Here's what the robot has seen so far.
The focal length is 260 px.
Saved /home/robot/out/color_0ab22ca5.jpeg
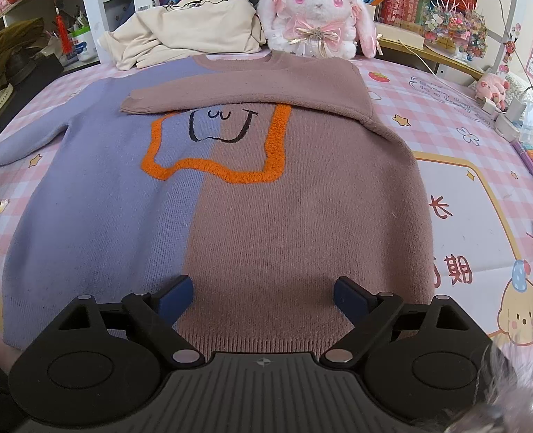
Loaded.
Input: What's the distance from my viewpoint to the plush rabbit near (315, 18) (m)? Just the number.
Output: 0.326
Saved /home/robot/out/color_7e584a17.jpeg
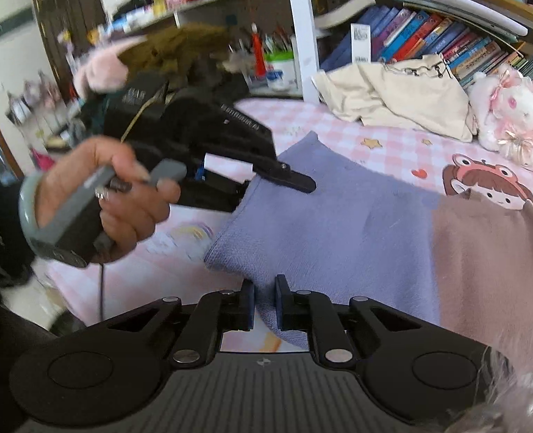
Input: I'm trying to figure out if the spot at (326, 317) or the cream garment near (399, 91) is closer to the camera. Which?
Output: spot at (326, 317)
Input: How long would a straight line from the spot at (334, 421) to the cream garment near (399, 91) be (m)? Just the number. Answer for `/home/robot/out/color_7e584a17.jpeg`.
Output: 0.529
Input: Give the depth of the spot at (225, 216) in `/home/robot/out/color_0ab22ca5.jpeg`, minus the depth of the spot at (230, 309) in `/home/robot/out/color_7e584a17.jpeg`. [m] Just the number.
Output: 0.092
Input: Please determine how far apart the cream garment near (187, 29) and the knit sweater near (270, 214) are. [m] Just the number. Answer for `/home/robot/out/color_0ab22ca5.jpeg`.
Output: 0.424
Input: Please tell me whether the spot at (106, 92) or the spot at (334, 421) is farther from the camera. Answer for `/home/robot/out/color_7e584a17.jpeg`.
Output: spot at (106, 92)
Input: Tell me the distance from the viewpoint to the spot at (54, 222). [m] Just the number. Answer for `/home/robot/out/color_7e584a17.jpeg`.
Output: 0.123
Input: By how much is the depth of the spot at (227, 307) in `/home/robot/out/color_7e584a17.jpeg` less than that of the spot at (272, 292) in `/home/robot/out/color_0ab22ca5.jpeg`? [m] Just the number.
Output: 0.062
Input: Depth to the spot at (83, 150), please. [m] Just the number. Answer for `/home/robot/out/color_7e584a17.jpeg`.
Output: 0.155
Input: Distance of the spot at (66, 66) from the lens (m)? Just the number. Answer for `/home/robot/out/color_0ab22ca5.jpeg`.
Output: 0.476
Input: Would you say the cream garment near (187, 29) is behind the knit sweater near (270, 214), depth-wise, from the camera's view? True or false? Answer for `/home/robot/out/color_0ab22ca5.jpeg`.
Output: true
